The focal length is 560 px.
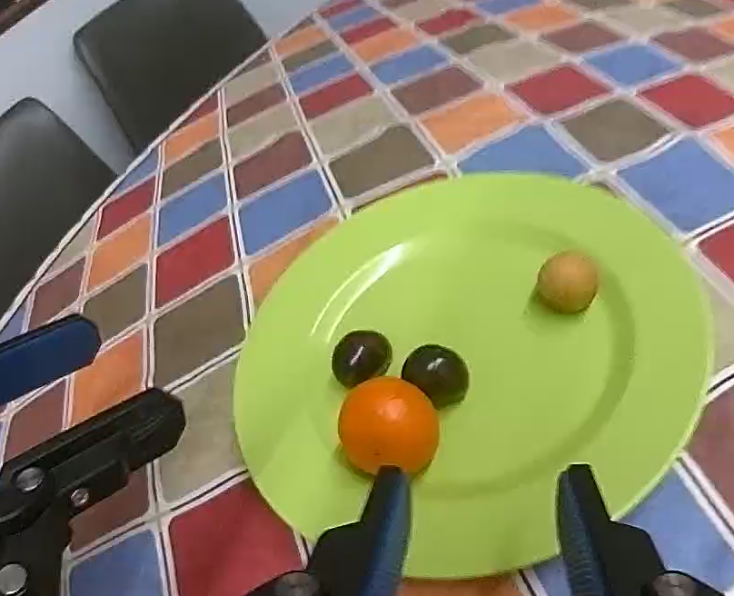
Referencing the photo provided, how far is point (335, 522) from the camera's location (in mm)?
203

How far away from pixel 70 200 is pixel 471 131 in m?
0.701

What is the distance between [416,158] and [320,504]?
0.828ft

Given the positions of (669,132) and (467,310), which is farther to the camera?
(669,132)

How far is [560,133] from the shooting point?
352 mm

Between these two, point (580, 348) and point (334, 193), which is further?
point (334, 193)

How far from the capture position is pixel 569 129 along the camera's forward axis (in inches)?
13.85

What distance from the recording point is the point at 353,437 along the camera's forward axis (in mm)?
208

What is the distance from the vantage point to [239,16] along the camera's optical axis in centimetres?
108.8

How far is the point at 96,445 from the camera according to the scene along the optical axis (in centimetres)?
12.8

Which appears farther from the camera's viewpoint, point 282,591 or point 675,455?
point 675,455

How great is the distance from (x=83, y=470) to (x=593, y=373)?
0.193 metres

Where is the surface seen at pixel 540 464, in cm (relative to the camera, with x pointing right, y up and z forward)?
(6.5, -6.4, 20.0)

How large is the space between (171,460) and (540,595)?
197 mm

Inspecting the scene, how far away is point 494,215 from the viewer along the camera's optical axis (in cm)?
29.4

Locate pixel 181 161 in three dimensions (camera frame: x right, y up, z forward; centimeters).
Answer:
(-18.9, 13.5, 52.9)

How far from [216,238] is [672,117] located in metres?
0.335

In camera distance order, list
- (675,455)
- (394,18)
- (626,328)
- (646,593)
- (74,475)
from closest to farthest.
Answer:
1. (646,593)
2. (74,475)
3. (675,455)
4. (626,328)
5. (394,18)

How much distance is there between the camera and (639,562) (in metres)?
0.075

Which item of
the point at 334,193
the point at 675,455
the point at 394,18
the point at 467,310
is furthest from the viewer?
the point at 394,18

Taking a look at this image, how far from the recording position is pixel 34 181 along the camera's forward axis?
777 millimetres

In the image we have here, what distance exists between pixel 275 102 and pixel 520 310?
0.392 m

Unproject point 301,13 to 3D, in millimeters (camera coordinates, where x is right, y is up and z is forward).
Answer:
(-212, 775, 1396)
